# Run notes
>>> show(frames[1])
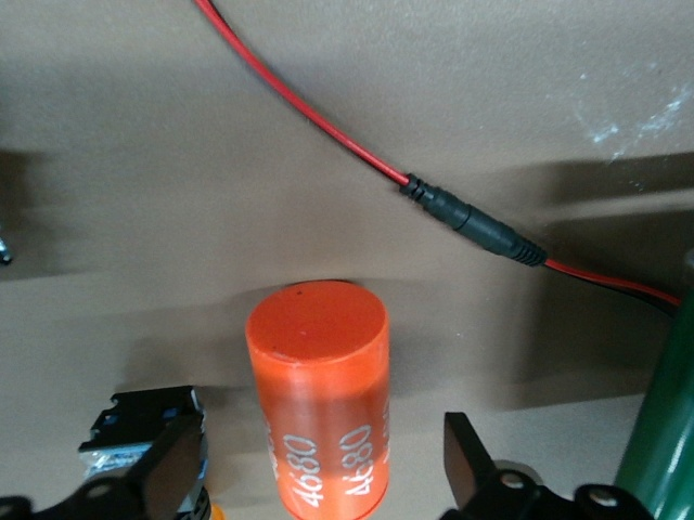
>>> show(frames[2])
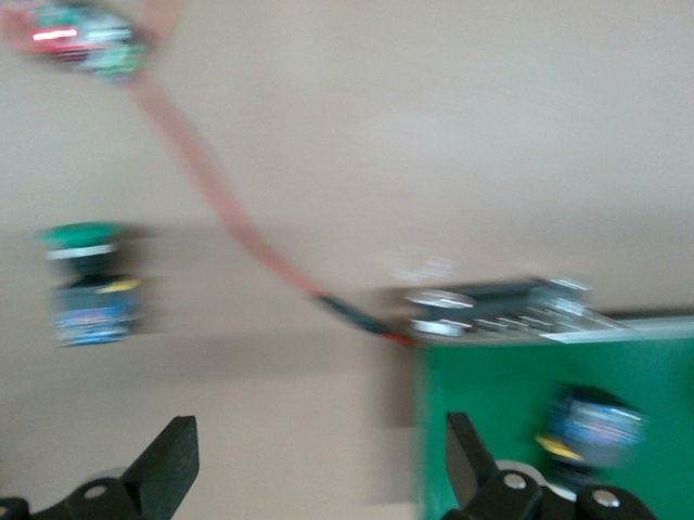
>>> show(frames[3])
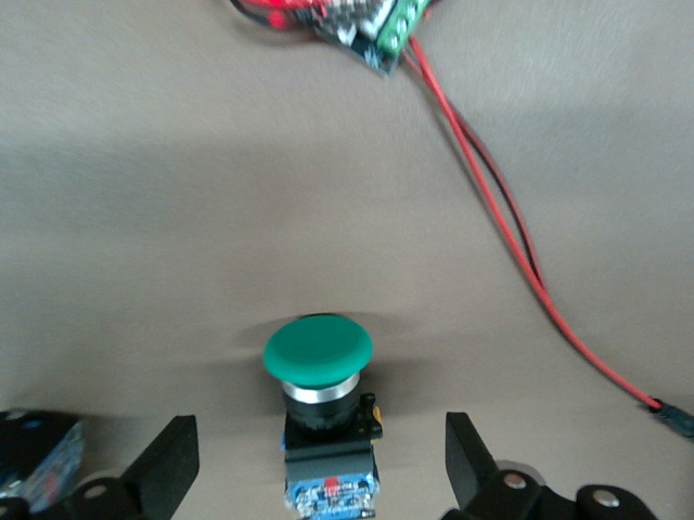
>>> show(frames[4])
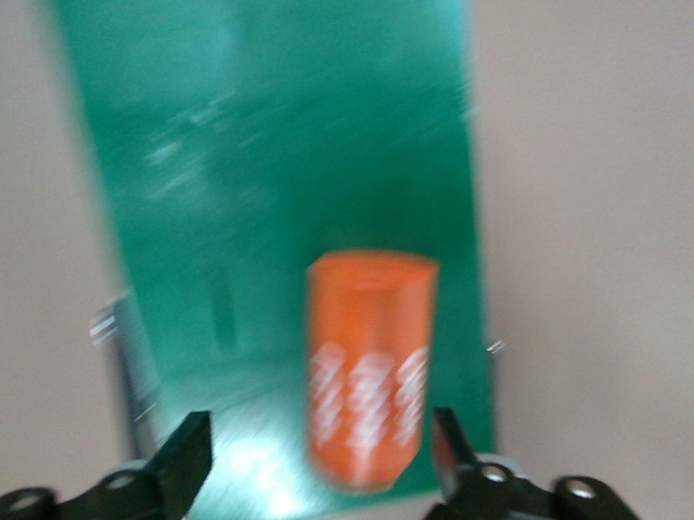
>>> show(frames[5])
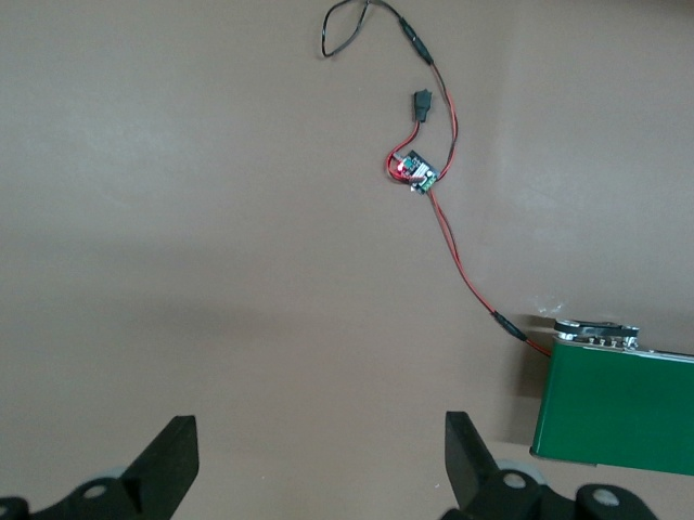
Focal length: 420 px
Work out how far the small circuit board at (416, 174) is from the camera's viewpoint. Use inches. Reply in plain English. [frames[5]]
Relative to the camera, the small circuit board at (416, 174) sits at a depth of 21.3 inches.
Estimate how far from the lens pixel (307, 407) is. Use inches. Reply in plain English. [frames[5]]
From the lens, pixel (307, 407) is about 23.3 inches away.
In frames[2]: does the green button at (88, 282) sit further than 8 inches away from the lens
Yes
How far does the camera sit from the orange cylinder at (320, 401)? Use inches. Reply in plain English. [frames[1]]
The photo places the orange cylinder at (320, 401) at a depth of 4.9 inches.
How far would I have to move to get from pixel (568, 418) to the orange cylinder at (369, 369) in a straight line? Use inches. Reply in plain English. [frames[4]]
The orange cylinder at (369, 369) lies at a distance from pixel (568, 418) of about 8.6 inches.
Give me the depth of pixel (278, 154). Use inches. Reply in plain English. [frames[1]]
The distance between the lens and pixel (278, 154) is 5.2 inches.
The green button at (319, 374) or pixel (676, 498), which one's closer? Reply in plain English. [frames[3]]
Checking pixel (676, 498) against the green button at (319, 374), the one with less depth is the green button at (319, 374).
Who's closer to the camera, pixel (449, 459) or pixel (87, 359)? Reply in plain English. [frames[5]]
For pixel (449, 459) versus pixel (87, 359), closer to the camera is pixel (449, 459).
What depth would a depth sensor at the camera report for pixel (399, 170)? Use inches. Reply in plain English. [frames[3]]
The camera sees pixel (399, 170) at a depth of 6.0 inches.
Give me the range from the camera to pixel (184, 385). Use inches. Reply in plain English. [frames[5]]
In camera coordinates, pixel (184, 385) has a depth of 23.0 inches.
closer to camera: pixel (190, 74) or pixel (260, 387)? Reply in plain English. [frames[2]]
Between pixel (190, 74) and pixel (260, 387), the one that comes first in depth is pixel (190, 74).
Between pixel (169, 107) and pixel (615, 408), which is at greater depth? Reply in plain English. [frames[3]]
When pixel (169, 107) and pixel (615, 408) are compared by camera distance, the farther is pixel (615, 408).
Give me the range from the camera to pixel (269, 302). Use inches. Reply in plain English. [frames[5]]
From the lens, pixel (269, 302) is about 22.5 inches away.
